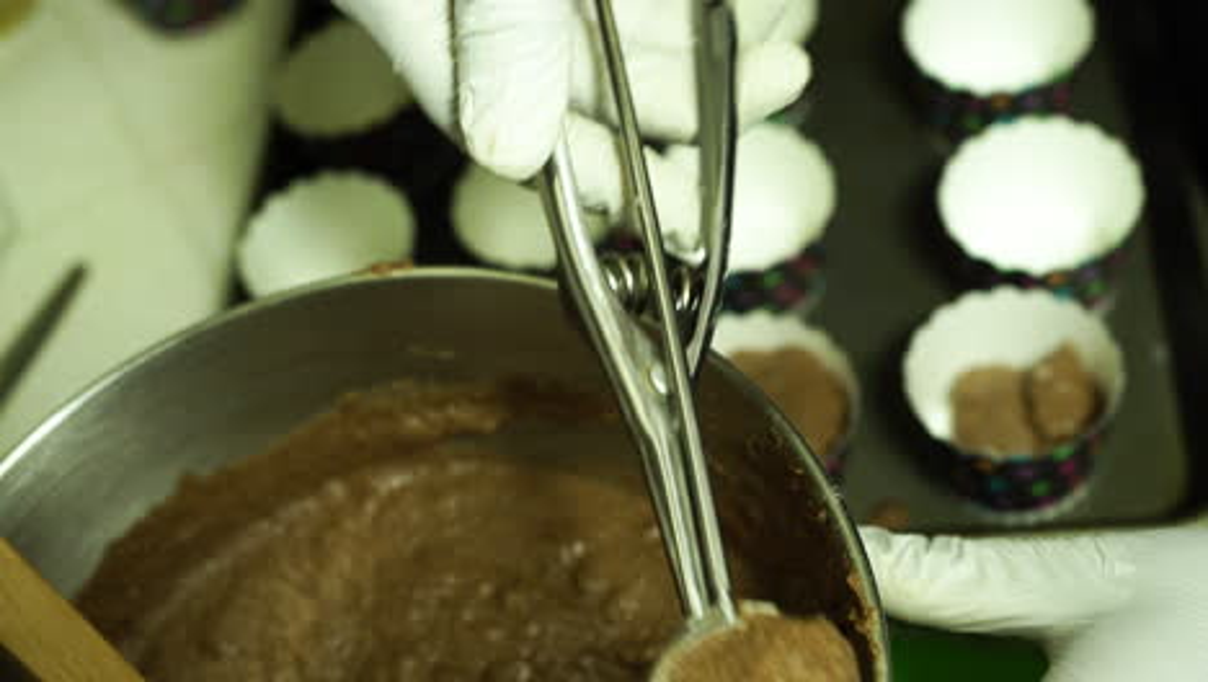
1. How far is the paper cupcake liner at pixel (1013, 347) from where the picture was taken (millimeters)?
About 652 millimeters
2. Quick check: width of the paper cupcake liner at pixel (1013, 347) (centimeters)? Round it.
About 7 centimeters
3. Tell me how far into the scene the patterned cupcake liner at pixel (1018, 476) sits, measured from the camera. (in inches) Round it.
About 24 inches
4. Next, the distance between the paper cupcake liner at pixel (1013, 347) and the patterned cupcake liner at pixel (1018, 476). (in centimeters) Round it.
About 6 centimeters
